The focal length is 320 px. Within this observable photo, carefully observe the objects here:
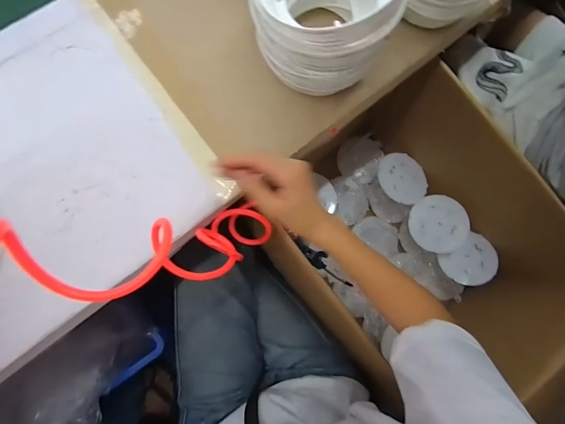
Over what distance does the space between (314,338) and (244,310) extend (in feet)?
0.448

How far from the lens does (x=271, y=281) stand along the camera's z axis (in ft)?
2.099

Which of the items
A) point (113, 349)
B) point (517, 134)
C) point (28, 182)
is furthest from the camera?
point (113, 349)

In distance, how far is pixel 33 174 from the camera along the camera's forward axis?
1.350 ft

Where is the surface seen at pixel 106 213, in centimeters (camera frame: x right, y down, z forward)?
(-21.6, 0.3, 41.5)

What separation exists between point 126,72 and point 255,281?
401mm

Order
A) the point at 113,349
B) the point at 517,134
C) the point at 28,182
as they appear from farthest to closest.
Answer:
1. the point at 113,349
2. the point at 517,134
3. the point at 28,182

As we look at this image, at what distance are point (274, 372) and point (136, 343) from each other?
0.369 meters

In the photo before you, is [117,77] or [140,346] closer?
[117,77]

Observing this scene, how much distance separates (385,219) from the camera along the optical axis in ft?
2.767

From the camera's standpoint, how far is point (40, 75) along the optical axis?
425 millimetres

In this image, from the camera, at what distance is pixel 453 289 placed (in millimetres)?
755

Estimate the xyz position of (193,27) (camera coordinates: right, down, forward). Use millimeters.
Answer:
(-118, -250, 445)

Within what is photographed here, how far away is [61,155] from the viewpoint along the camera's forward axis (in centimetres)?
41.8

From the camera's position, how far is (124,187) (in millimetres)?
423

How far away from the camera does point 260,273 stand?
63.9cm

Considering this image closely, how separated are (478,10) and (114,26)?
1.645ft

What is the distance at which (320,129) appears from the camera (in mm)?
431

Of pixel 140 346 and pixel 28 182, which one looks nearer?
pixel 28 182

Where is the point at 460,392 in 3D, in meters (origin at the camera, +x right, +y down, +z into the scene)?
(0.165, 0.166, 0.283)

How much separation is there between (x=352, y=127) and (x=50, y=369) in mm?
829

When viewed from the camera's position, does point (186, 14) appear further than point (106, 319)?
No

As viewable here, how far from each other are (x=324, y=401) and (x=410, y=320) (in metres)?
0.238
